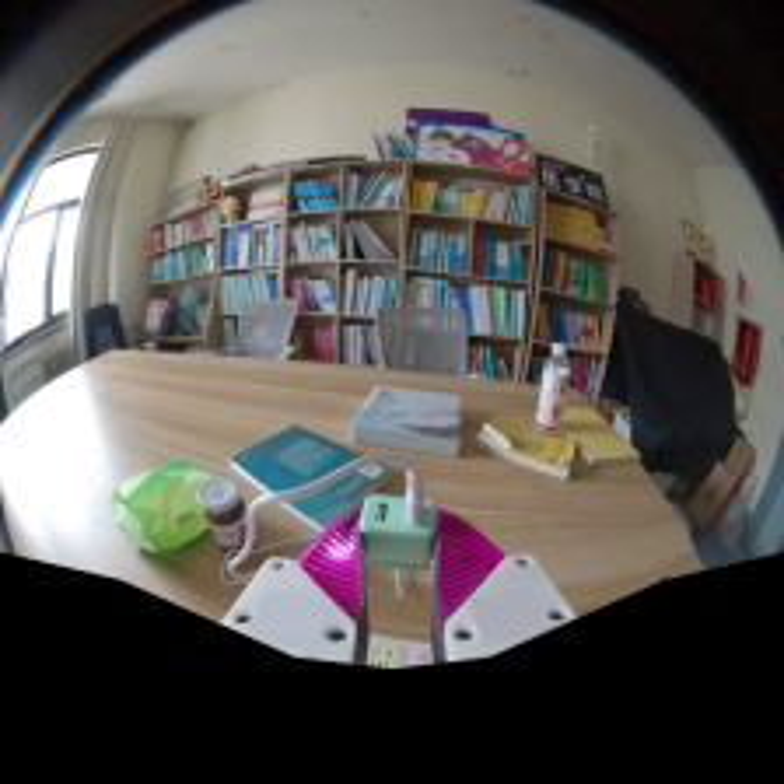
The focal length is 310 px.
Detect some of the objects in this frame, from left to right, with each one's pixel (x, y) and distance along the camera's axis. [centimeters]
green plastic bag: [159, 512]; 28.6 cm
wooden bookshelf: [204, 288]; 214.5 cm
brown jar: [222, 502]; 29.2 cm
gray mesh chair: [264, 327]; 190.0 cm
teal book: [295, 456]; 51.2 cm
thick light blue book: [393, 418]; 61.9 cm
gray mesh chair: [411, 337]; 147.2 cm
yellow book: [519, 442]; 58.1 cm
wooden bookshelf: [519, 344]; 186.1 cm
plastic bottle: [558, 369]; 59.9 cm
wooden bookshelf: [572, 225]; 152.2 cm
yellow book: [600, 442]; 59.2 cm

